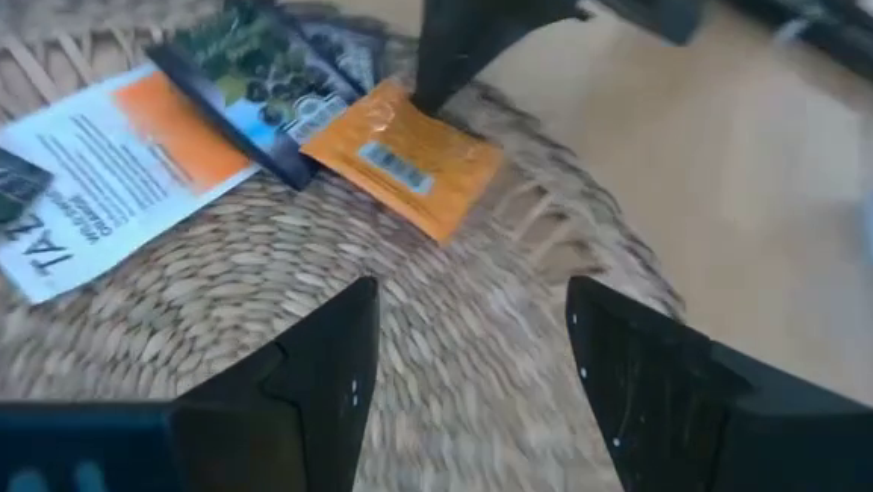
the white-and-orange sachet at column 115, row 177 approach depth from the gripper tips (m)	0.065
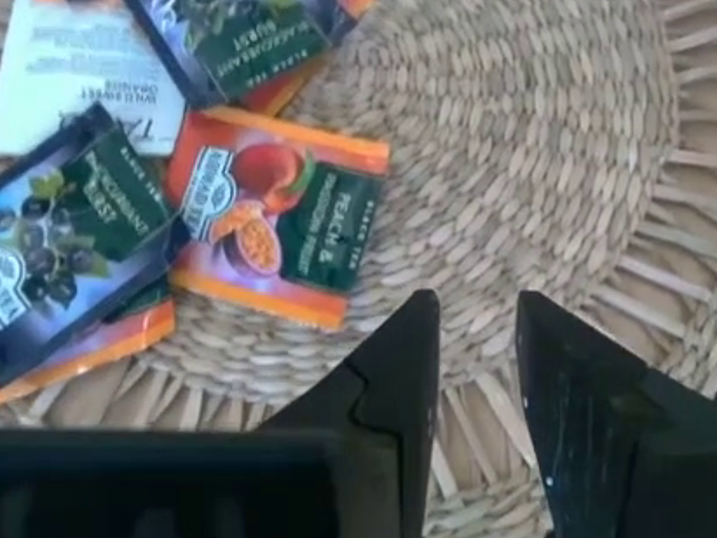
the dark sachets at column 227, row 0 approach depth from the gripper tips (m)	0.131
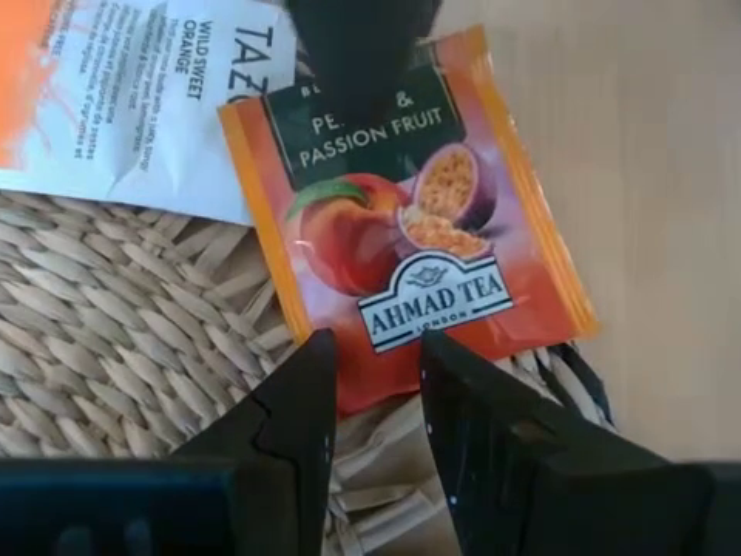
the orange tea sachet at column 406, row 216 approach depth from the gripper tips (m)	0.015
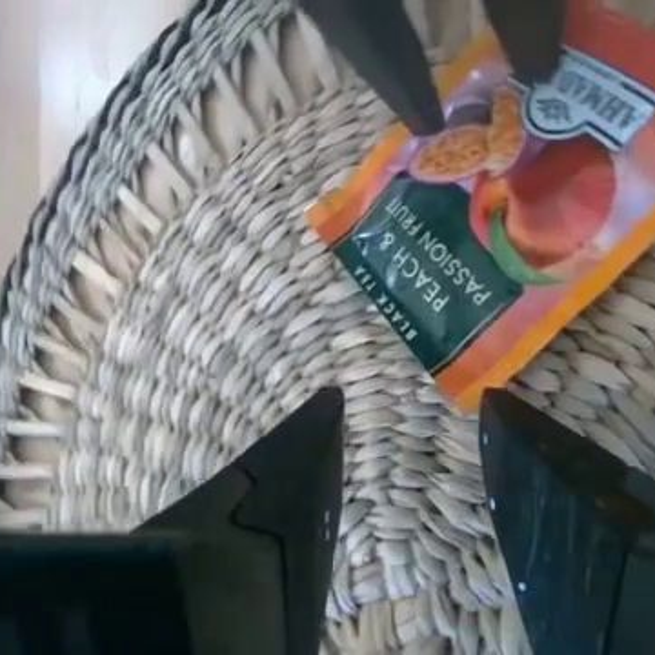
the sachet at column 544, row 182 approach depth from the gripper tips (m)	0.024
